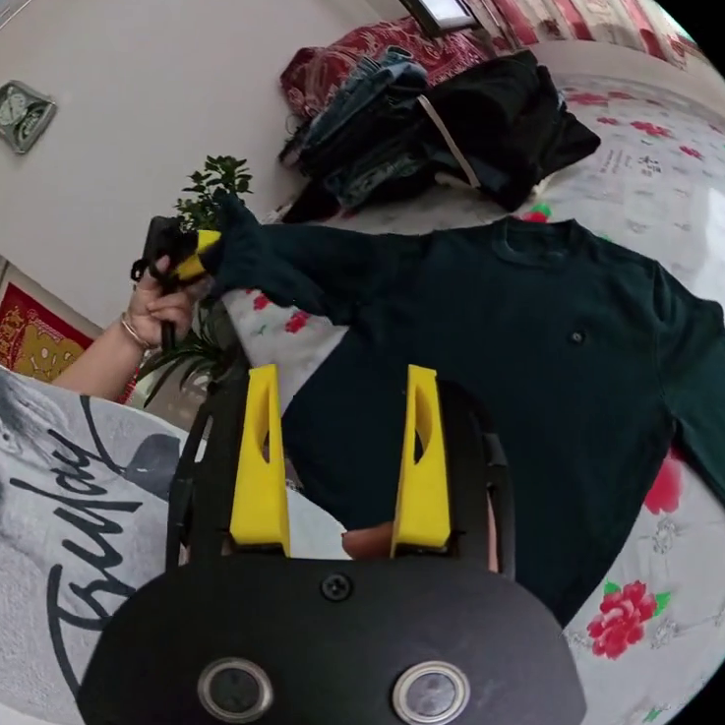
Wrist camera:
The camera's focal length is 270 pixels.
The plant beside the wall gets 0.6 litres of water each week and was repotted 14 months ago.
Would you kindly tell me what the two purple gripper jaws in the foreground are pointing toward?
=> The two gripper jaws are yellow rather than purple, and they point toward a dark green sweater.
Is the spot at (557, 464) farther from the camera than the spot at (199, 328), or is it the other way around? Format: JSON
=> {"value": "spot at (199, 328)"}
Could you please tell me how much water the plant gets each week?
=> The plant gets 0.6 litres of water each week.
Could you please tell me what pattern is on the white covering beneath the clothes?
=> Red flowers with green leaves
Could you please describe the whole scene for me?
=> A dark green sweater is spread out on a white covering with a floral print, and a person's hand is holding a gripper device at one of its sleeves. A second gripper with yellow jaws fills the foreground. A pile of dark clothes and denim lies behind the sweater, with green plants and a pale wall off to the left.
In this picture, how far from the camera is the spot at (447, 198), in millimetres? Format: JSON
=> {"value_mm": 550}
